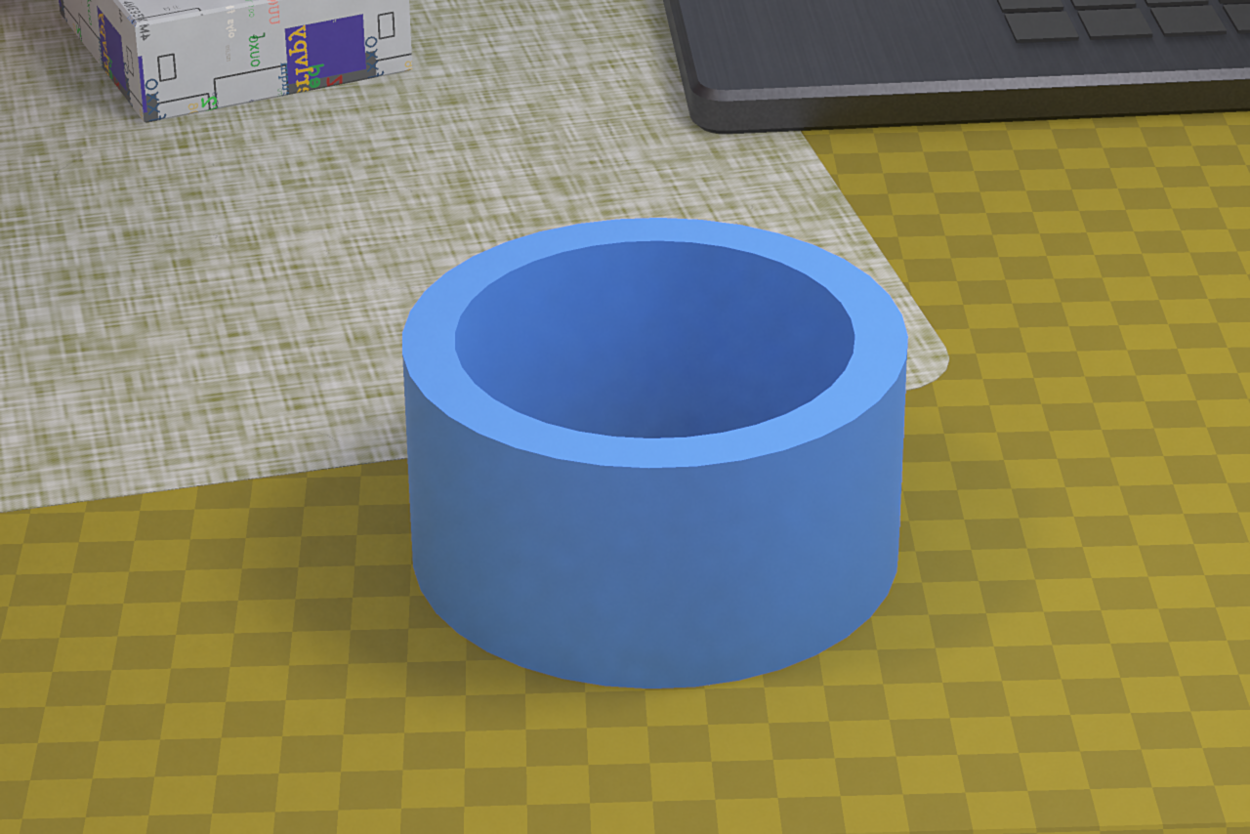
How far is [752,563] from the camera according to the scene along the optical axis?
1.889ft

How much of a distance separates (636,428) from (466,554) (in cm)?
7.8

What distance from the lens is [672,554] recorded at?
0.57 m

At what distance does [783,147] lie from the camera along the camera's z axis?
2.556 feet

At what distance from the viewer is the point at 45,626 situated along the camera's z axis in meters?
0.60

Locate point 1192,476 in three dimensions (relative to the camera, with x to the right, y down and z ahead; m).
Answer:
(0.116, 0.012, 0.648)

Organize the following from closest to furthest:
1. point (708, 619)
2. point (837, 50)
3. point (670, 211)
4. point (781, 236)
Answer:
point (708, 619), point (781, 236), point (670, 211), point (837, 50)

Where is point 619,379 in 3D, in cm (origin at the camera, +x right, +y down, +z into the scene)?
(-0.1, -0.8, 65.1)

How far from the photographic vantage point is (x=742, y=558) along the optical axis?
0.57 m

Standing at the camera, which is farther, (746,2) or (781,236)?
(746,2)

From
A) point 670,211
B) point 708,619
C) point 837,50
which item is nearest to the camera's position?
point 708,619

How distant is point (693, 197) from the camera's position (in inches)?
29.78

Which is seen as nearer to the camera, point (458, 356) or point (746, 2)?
point (458, 356)

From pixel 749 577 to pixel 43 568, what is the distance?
144 mm

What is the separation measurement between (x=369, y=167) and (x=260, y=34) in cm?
5.1

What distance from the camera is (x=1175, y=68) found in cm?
78.8

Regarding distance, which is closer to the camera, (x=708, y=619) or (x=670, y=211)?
(x=708, y=619)

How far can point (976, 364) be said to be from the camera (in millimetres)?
688

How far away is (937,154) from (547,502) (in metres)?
0.24

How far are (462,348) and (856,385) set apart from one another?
8.0 cm

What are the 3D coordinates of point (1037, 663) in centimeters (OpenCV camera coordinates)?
(7.7, 4.6, 59.2)

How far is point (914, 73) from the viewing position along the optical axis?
78.7cm

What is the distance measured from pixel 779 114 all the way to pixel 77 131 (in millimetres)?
175
